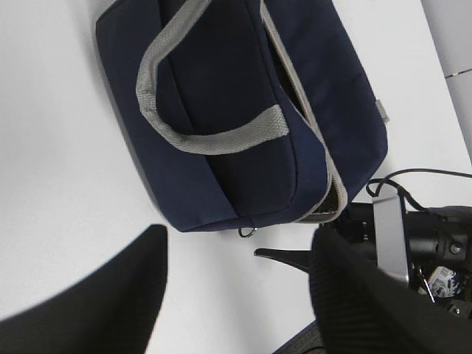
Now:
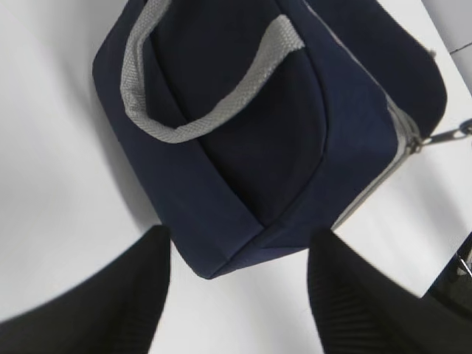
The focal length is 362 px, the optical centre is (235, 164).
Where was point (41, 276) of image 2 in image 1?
[30, 198]
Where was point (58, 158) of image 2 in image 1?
[62, 97]
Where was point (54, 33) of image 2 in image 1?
out of view
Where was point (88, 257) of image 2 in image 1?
[74, 191]
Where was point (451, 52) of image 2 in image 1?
[446, 77]
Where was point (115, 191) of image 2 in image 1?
[109, 138]
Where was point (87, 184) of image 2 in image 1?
[84, 126]
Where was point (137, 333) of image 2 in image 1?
on the gripper
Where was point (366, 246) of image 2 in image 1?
hidden
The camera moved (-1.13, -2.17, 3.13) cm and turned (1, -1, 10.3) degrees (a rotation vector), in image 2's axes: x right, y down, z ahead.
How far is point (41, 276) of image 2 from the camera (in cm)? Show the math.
In image 1: (30, 198)
Lens distortion: small
With the camera's turn undone = (30, 198) rotated by (-1, 1, -10.3) degrees = (48, 239)
Parallax in y = 239 - 276 = -37 px
Pixels from centre = 239 - 164 = 75 px
Depth = (focal length * move down - pixels from centre * move ahead) / parallax = (362 * (-2.17) - 75 * 3.13) / (-37) = (-785.54 - 234.75) / (-37) = -1020.29 / (-37) = 27.6 cm
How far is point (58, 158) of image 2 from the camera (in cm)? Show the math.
In image 1: (62, 97)
Lens distortion: small
With the camera's turn undone = (62, 97) rotated by (-1, 1, -10.3) degrees = (62, 135)
Parallax in y = 135 - 158 = -23 px
Pixels from centre = 135 - 164 = -29 px
Depth = (focal length * move down - pixels from centre * move ahead) / parallax = (362 * (-2.17) - (-29) * 3.13) / (-23) = (-785.54 - (-90.77)) / (-23) = -694.77 / (-23) = 30.2 cm
